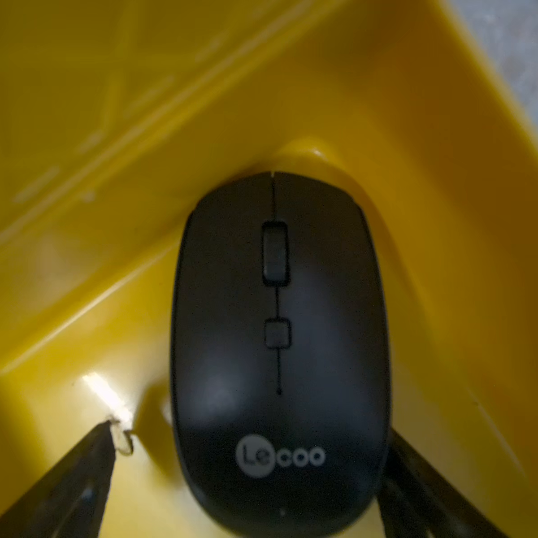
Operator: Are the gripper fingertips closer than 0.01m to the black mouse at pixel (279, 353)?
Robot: no
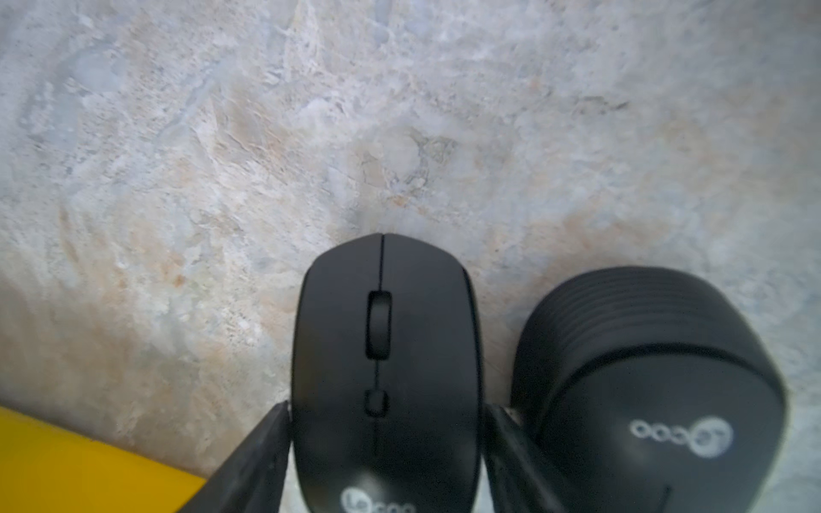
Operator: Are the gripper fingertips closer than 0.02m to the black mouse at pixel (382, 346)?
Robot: no
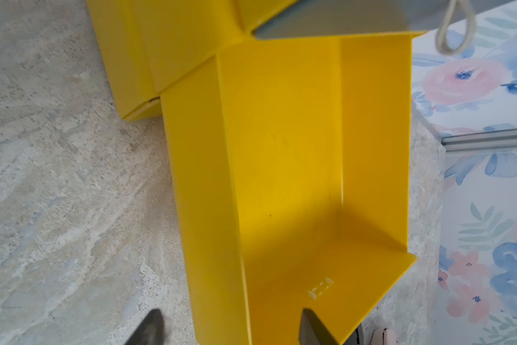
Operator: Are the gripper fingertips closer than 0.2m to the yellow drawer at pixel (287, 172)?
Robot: yes
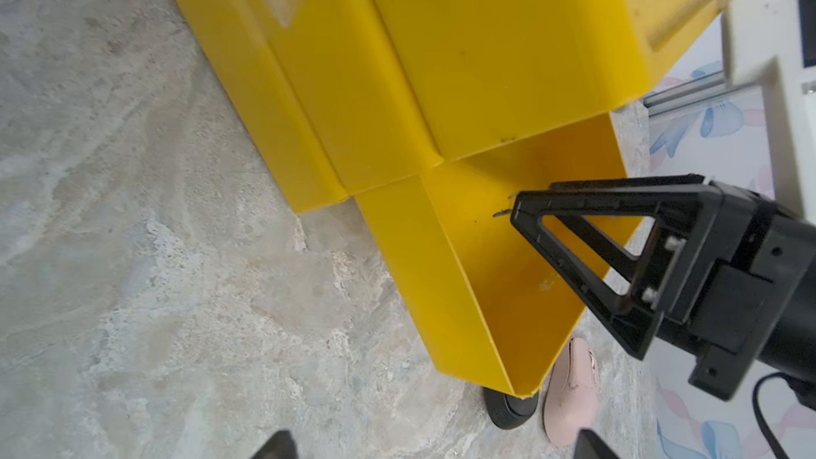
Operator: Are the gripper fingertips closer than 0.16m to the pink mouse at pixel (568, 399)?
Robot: no
